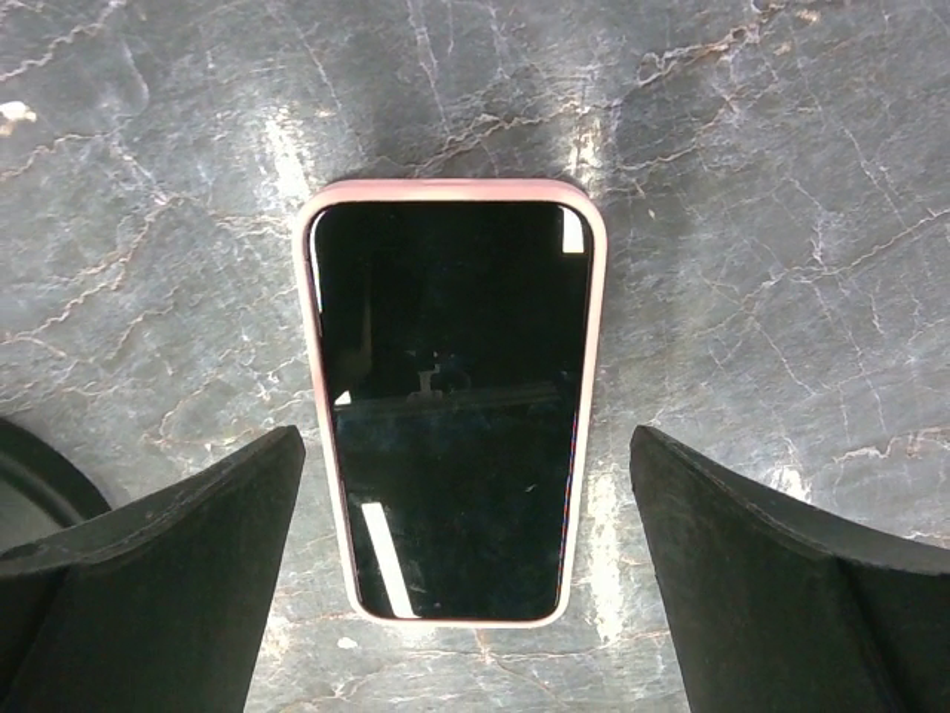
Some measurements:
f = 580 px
Is 0.05 m more than the distance from the fingertips to the phone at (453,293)? -> yes
